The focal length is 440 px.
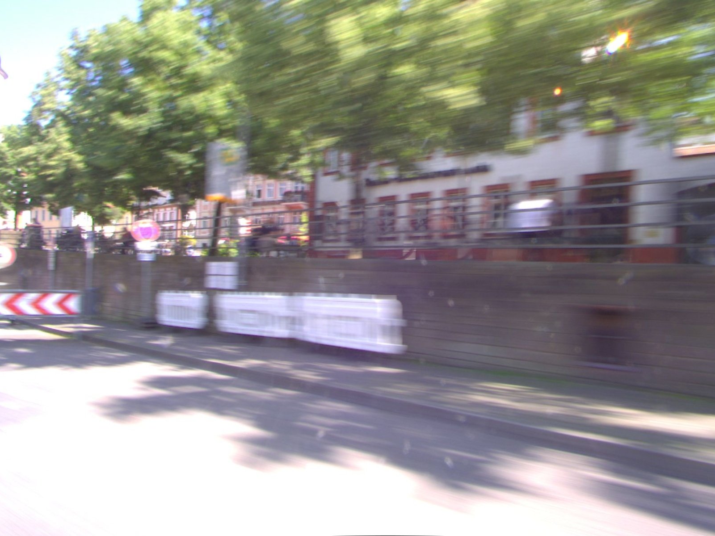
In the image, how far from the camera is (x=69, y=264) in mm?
18832

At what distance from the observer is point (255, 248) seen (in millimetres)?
11043

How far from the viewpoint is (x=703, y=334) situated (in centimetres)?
469

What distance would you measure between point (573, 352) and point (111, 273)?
15356 millimetres

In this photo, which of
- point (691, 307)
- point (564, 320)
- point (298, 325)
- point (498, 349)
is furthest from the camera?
point (298, 325)

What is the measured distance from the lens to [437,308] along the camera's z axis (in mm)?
7033

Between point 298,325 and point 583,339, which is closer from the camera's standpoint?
point 583,339

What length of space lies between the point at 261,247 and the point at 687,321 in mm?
8747

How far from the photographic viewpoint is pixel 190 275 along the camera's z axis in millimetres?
12249

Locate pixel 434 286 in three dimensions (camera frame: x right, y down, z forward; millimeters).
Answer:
(1260, 281, 7083)

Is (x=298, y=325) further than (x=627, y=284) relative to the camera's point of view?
Yes

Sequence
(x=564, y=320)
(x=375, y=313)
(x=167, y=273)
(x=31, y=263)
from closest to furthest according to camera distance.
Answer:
(x=564, y=320), (x=375, y=313), (x=167, y=273), (x=31, y=263)

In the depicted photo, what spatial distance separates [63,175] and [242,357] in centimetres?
1471

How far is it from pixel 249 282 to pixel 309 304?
2535 mm

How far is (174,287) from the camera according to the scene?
12.9 metres

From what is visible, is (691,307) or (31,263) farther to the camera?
(31,263)

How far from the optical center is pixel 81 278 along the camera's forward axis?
1779 cm

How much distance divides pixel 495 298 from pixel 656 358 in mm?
2128

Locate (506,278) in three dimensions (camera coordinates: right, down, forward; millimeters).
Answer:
(2189, 154, 6275)

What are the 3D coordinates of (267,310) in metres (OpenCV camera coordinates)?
(-1.89, 0.87, 9.39)

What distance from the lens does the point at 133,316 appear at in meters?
14.5

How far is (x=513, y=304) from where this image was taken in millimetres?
6180

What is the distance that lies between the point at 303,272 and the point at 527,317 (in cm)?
477
